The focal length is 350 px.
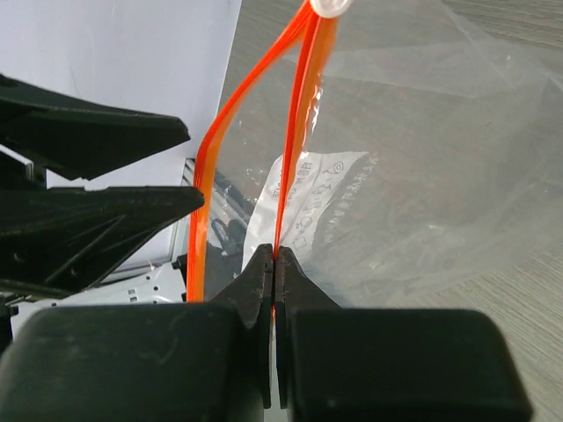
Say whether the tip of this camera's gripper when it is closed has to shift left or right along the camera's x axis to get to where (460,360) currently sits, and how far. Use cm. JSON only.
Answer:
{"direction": "right", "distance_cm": 1.9}

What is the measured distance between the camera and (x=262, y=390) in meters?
0.07

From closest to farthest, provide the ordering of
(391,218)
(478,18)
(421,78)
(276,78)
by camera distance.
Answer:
1. (478,18)
2. (421,78)
3. (391,218)
4. (276,78)

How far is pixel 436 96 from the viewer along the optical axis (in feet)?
1.11

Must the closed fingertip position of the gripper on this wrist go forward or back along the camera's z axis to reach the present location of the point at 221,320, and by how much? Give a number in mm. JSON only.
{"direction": "back", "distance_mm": 111}

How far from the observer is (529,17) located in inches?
10.88

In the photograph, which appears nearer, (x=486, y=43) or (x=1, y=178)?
(x=1, y=178)

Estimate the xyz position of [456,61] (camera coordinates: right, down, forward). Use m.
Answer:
(0.163, -0.141, 0.321)

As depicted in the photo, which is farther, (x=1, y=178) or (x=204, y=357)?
(x=1, y=178)

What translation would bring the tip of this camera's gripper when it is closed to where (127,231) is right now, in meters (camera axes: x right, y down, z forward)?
(-0.073, -0.008, 0.018)

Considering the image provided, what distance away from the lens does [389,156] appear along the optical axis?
0.38m

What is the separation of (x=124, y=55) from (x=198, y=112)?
16.9 cm

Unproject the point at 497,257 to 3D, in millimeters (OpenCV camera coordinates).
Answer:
(196, 42, 311)

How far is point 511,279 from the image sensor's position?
0.30m

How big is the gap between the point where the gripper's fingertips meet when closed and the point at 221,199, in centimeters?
51.2

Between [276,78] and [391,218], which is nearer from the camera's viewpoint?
[391,218]

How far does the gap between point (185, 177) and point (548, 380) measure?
27.14 inches

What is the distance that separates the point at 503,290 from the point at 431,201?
10.4 centimetres

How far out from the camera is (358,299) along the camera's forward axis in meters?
0.42

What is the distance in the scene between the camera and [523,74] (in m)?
0.28

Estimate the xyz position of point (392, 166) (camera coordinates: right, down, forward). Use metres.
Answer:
(0.121, -0.049, 0.380)

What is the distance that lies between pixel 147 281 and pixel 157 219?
33.4cm

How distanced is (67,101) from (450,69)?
12.59 inches

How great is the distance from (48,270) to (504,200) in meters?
0.34

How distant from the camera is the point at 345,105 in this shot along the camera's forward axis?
420 mm

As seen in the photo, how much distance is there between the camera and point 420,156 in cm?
35.6

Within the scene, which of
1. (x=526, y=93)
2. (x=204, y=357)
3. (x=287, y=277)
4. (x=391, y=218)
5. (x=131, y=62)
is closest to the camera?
(x=204, y=357)
